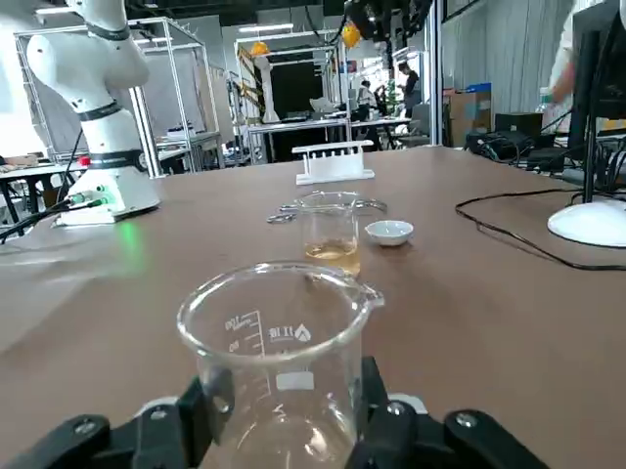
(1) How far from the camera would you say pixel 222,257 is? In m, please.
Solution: roughly 0.58 m
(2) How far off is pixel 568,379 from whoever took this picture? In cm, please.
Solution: roughly 27 cm
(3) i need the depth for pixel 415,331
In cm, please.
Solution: roughly 35 cm
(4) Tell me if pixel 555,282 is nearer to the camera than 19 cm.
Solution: nope
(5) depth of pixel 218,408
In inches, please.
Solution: roughly 5 in
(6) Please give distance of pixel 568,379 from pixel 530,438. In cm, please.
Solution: roughly 7 cm
